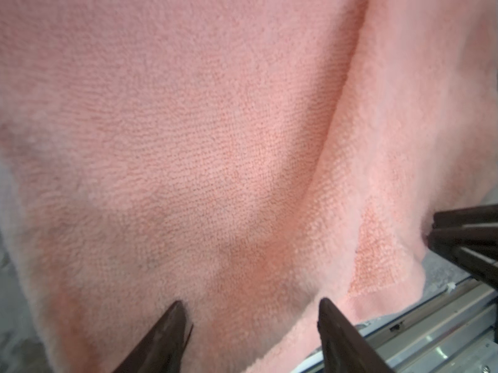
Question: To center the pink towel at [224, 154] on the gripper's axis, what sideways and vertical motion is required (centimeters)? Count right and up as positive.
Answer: (-1.1, 6.0)

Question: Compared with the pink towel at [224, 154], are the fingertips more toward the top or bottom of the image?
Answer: bottom

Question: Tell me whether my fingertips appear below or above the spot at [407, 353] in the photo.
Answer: above

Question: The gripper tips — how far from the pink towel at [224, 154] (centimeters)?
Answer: 6.7

